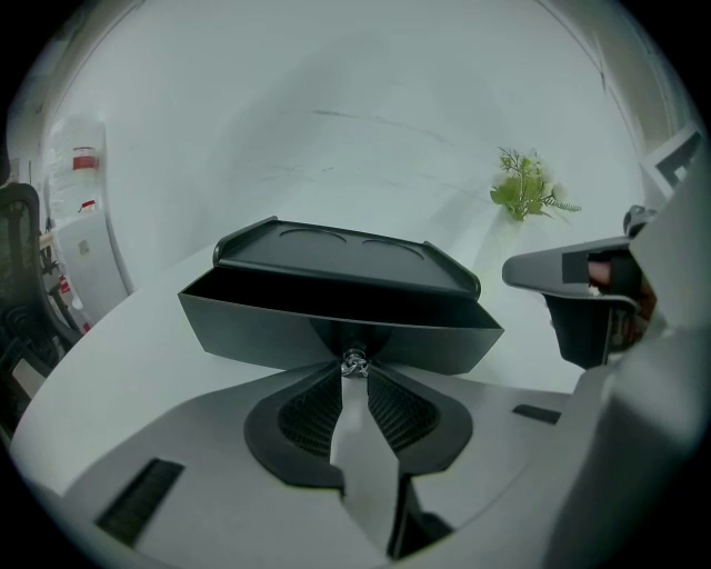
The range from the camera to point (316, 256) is 14 cm.
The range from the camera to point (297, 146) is 30 cm.
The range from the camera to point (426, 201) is 37 cm.
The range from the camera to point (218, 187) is 33 cm.
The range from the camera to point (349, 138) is 30 cm.
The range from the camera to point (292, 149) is 31 cm.
